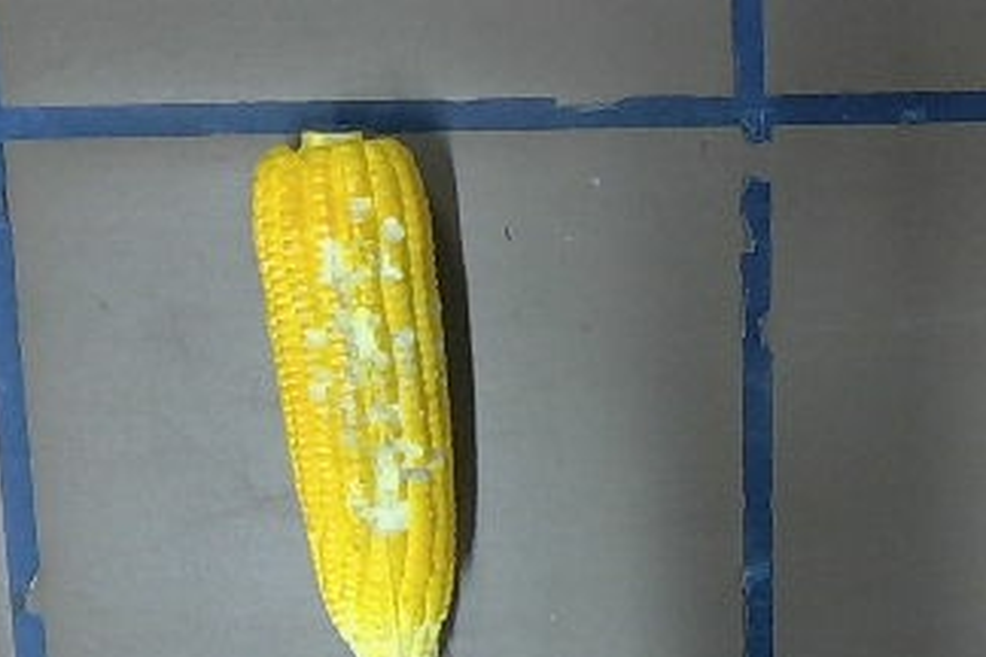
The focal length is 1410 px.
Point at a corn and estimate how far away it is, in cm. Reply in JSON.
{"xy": [342, 220], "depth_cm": 40.1}
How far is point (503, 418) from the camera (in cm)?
46.2
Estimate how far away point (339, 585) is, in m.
0.43
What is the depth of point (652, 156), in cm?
45.2
